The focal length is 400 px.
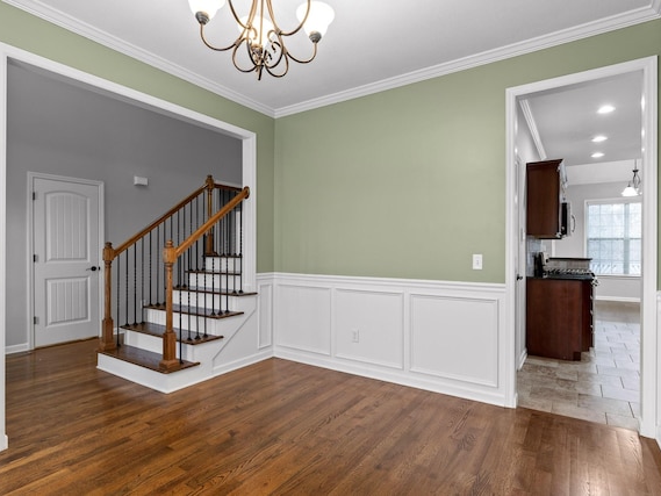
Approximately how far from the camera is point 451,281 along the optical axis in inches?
127

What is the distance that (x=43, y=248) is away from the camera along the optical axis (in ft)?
15.4

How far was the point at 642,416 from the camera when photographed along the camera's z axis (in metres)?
2.51

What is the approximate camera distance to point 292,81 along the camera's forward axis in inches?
141

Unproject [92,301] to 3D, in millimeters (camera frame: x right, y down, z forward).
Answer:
(-3047, 685, 5141)

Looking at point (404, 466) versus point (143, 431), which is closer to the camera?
point (404, 466)

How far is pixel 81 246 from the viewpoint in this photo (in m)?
5.02

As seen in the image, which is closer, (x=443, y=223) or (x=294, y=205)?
(x=443, y=223)

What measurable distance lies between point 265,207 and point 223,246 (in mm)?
1411

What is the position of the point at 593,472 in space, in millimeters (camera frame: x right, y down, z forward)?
(1404, 1199, 2102)

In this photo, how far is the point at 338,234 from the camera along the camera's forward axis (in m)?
3.91

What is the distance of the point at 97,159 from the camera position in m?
5.14

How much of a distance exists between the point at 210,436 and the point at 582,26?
362cm

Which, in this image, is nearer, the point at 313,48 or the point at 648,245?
the point at 648,245

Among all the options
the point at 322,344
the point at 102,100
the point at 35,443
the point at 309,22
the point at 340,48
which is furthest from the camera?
the point at 102,100

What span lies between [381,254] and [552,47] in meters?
2.04

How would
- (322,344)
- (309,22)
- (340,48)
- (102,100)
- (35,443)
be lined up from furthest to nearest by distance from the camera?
(102,100), (322,344), (340,48), (35,443), (309,22)

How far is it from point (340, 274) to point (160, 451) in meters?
2.11

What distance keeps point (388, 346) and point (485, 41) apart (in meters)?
2.55

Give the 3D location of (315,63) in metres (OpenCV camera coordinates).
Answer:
(-0.12, -1.50, 3.23)

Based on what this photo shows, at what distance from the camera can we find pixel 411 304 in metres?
3.43

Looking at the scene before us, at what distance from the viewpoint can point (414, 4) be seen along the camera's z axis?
243 centimetres

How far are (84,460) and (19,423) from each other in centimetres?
82
